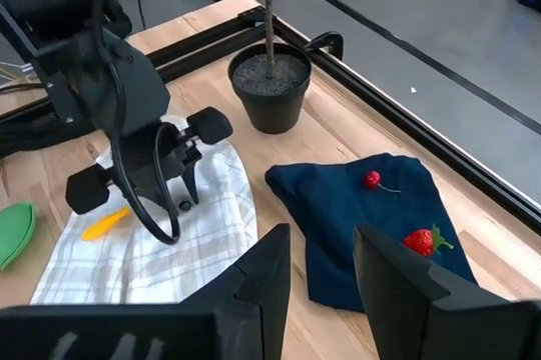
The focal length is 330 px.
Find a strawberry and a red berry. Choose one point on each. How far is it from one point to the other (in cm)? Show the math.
Strawberry: pixel (425, 239), depth: about 39.0 cm
Red berry: pixel (372, 179), depth: about 45.6 cm
Offset in the image plane: about 8.7 cm
Depth offset = 45.6 - 39.0 = 6.6 cm
Distance = sqrt(offset in the image plane^2 + depth offset^2) = sqrt(8.7^2 + 6.6^2) = 10.9 cm
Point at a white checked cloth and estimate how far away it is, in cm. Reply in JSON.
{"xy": [120, 269], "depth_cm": 38.9}
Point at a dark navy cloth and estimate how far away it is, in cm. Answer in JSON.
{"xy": [330, 201], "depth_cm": 41.8}
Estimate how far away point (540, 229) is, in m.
0.423
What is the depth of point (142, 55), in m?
0.248
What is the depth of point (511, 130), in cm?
164.5
